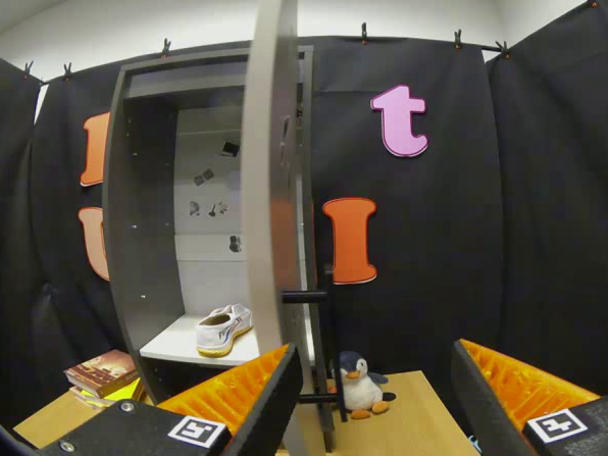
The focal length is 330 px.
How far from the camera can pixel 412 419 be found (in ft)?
2.215

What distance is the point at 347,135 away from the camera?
3.255 feet

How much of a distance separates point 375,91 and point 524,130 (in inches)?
20.37

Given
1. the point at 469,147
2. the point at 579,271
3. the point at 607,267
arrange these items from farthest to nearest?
the point at 469,147 > the point at 579,271 > the point at 607,267

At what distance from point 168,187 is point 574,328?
117.0 cm

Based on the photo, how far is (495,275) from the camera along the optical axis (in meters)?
0.965

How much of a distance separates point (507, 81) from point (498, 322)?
0.986 m

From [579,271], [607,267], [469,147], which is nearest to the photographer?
[607,267]

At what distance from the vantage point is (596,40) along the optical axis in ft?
1.601

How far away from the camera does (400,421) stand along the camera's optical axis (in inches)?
26.52

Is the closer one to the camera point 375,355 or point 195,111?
point 195,111

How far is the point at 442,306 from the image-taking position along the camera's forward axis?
98.9 cm

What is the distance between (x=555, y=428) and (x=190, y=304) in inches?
34.54

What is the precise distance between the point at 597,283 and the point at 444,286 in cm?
48.5

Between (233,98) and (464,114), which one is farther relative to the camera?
(464,114)

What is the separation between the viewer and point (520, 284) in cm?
90.7

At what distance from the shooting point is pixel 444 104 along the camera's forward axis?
97.9cm

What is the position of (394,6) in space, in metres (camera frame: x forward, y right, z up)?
(1.108, 0.328, 1.100)

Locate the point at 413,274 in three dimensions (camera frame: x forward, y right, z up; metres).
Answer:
(0.997, 0.337, -0.172)

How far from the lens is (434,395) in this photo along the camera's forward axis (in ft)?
2.535

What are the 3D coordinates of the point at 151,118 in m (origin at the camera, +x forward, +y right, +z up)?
(0.659, -0.355, 0.265)

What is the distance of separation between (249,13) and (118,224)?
1.112 m
